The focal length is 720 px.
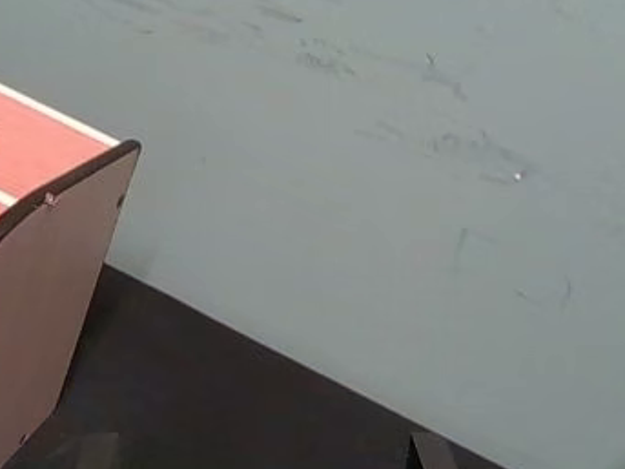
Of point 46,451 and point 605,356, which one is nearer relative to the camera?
point 46,451

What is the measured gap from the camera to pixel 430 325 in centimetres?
43.5

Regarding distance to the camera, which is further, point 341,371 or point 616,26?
point 341,371

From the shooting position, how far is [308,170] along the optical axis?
413 mm

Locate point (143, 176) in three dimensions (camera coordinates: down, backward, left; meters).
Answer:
(-0.036, -0.433, 0.104)

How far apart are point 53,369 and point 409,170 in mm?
217

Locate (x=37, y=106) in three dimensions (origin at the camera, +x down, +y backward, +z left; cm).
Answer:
(-4.8, -26.0, 10.4)

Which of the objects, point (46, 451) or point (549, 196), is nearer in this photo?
point (46, 451)

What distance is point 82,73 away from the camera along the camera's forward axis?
41.7 centimetres

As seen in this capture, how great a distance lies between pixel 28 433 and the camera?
0.291 m

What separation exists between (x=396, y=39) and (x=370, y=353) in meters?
0.188

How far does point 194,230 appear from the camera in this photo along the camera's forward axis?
1.444ft

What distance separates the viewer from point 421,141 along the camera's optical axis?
0.396 metres

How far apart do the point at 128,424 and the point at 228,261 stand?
0.461ft

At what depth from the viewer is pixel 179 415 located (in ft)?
1.136

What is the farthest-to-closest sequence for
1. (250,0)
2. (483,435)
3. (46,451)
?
(483,435)
(250,0)
(46,451)

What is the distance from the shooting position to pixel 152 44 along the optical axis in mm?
403

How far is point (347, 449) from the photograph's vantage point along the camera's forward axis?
38.0cm

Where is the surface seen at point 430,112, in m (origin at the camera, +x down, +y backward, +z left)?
(-0.065, -0.390, -0.062)

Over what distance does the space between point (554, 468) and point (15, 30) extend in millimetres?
423

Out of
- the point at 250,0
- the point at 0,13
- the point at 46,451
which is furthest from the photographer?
the point at 0,13

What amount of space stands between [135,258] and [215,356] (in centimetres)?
9.8

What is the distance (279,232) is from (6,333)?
0.228m
